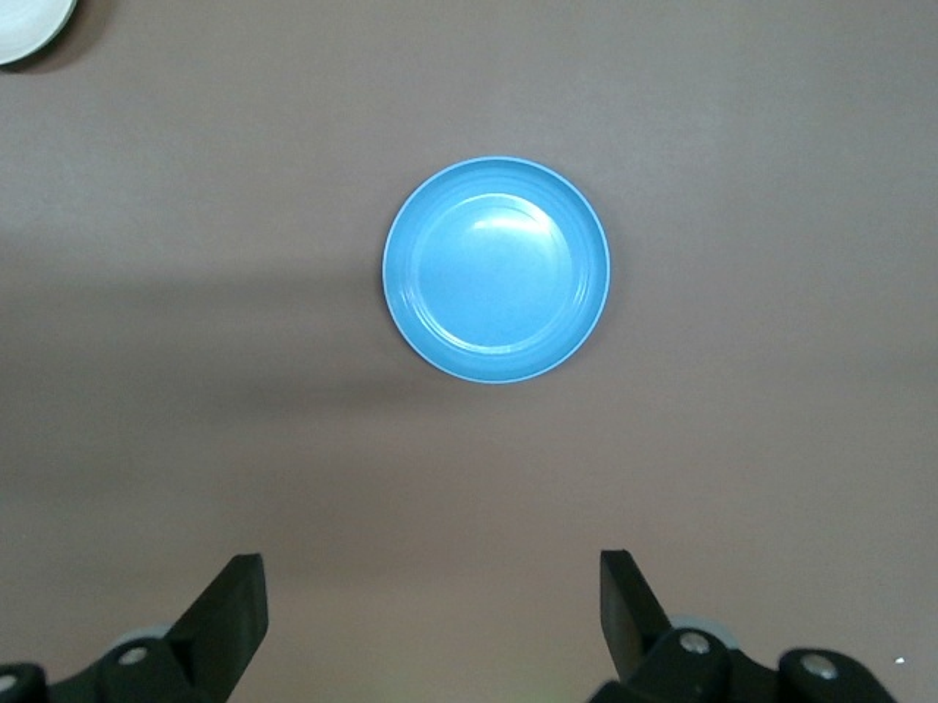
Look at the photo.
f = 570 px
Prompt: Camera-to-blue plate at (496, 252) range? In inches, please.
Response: 19.9

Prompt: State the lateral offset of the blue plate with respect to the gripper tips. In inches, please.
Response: right: 1.4

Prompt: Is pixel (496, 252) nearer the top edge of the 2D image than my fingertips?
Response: yes

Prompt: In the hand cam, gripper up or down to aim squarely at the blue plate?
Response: up

